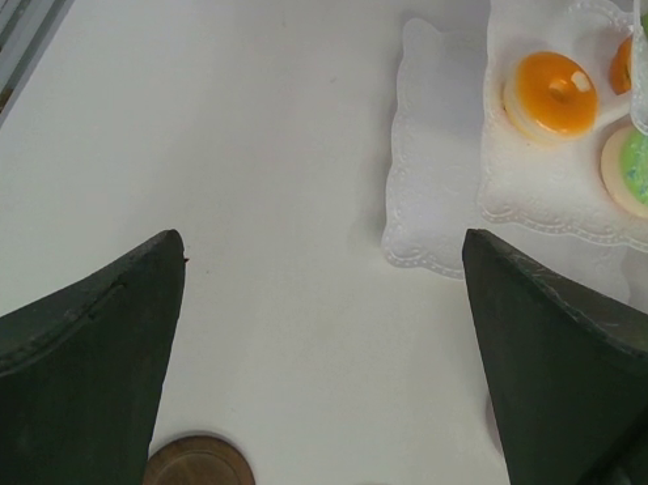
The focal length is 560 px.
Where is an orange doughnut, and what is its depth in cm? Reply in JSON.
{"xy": [549, 94], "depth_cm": 38.8}
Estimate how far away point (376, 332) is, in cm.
47.5
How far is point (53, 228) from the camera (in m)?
0.436
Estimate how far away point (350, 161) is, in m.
0.511
